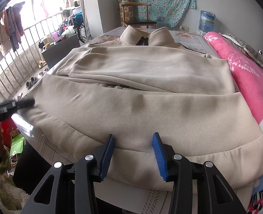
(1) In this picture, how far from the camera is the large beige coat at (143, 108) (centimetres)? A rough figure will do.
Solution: 14
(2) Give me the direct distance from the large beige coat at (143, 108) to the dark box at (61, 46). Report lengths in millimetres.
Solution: 1558
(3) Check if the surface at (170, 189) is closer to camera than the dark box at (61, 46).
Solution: yes
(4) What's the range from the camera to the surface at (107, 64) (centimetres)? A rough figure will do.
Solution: 24
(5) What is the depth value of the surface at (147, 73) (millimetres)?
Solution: 193
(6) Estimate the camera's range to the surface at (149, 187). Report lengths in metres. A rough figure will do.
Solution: 0.09
